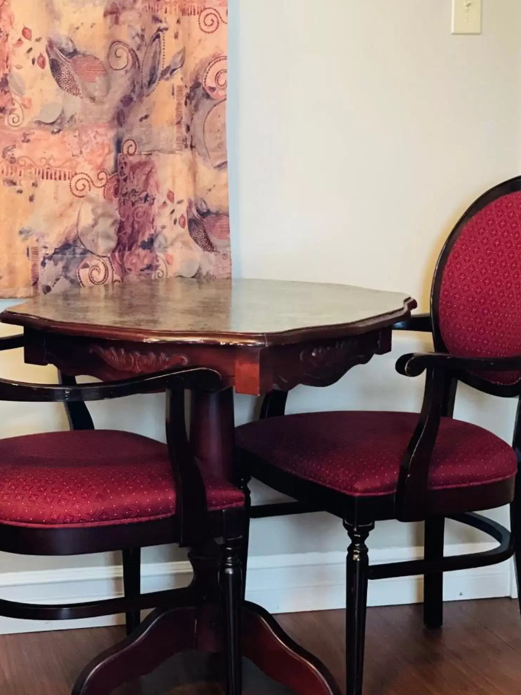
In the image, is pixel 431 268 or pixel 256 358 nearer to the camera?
pixel 256 358

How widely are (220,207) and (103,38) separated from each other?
431 millimetres

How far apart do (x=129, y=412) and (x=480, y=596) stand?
985mm

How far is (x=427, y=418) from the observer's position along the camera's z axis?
1.97m

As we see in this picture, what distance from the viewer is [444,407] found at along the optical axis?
2449 mm

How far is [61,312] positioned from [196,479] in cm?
41

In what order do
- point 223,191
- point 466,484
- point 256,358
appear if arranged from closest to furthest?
point 256,358 < point 466,484 < point 223,191

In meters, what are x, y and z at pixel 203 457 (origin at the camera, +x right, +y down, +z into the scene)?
(-0.11, 0.21, 2.05)

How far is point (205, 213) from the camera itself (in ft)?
7.89

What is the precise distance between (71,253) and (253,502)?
0.72 m

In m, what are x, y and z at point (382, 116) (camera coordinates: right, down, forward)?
(0.28, -0.53, 2.53)

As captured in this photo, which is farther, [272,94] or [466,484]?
[272,94]

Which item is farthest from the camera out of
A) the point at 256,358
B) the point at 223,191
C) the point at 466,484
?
the point at 223,191

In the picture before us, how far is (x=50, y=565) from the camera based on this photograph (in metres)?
2.46

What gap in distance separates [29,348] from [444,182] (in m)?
1.11

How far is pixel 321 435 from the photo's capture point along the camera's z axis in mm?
2132

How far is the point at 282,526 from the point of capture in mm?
2582

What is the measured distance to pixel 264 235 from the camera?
2.50 m

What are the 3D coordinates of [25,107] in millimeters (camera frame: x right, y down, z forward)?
(-491, -500, 2279)

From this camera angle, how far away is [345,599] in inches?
99.4

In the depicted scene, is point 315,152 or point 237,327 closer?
point 237,327

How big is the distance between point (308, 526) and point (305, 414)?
1.39ft

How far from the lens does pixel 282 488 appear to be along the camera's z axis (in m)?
2.12
